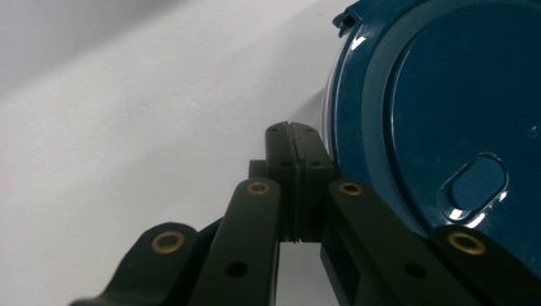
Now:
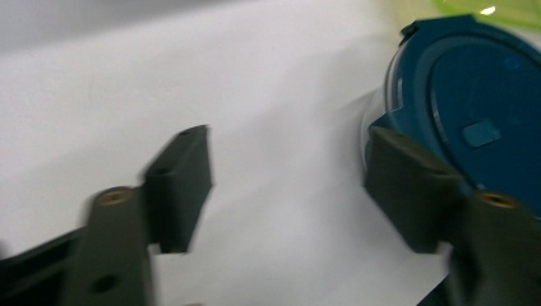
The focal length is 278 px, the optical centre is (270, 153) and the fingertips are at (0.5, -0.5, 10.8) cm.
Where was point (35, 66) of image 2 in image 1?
[65, 90]
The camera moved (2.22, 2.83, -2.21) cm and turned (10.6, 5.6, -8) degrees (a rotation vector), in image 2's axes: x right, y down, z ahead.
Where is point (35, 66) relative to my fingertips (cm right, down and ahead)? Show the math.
Match in image 1: (65, 90)
Lens distortion: small
Without the rotation = (65, 90) rotated by (-10.6, -5.6, 8) degrees = (36, 109)
Disparity in y = 109 - 66 = 43 px
Pixels from centre = 109 - 153 = -44 px
Depth = (focal length × move down - pixels from centre × move ahead) / disparity = (278 × 2.83 - (-44) × (-2.21)) / 43 = (786.74 - 97.24) / 43 = 689.5 / 43 = 16.0 cm
Right of the camera ≈ -13.7 cm
Down from the camera ≈ -5.0 cm
Offset = (right, down, depth) - fingertips = (-13.7, -5.0, 16.0) - (0.5, -0.5, 10.8) = (-14.2, -4.5, 5.2) cm
Between the fingers? no
